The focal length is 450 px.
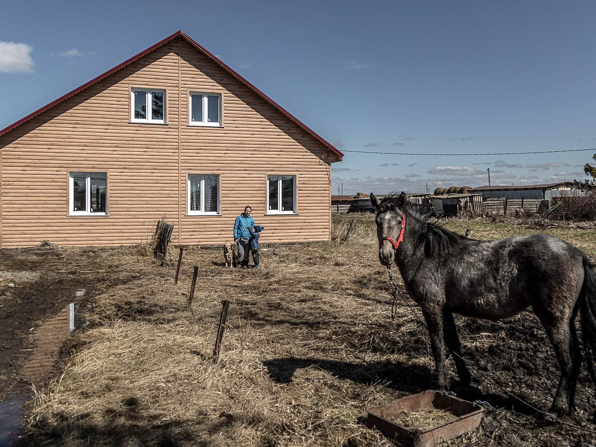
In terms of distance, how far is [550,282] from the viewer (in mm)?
4108

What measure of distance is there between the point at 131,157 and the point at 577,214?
2526 cm

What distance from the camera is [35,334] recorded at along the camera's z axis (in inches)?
277

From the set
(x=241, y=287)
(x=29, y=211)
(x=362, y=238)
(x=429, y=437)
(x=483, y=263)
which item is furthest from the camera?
(x=362, y=238)

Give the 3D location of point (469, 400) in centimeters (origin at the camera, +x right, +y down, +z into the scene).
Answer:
(174, 179, 454)

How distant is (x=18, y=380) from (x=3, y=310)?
3895mm

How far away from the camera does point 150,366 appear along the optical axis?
5338mm

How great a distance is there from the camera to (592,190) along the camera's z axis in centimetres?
2757

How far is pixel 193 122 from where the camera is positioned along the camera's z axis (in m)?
18.0

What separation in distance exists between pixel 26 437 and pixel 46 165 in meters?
14.9

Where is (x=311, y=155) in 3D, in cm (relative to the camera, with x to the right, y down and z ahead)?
(59, -284, 1880)

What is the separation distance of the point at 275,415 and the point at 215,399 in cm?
72

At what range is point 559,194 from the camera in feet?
140

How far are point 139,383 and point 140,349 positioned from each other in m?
1.12

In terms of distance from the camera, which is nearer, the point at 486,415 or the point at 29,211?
the point at 486,415

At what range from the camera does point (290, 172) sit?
1867cm

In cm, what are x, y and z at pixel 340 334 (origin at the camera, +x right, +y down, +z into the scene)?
(62, 162, 655)

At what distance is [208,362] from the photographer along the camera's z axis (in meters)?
5.39

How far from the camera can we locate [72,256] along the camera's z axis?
15.0m

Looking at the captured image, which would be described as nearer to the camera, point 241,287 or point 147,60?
point 241,287

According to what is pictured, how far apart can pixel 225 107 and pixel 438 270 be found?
1497 cm

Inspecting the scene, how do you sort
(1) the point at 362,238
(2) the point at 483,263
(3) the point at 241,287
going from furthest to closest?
(1) the point at 362,238
(3) the point at 241,287
(2) the point at 483,263

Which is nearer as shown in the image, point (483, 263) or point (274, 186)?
point (483, 263)
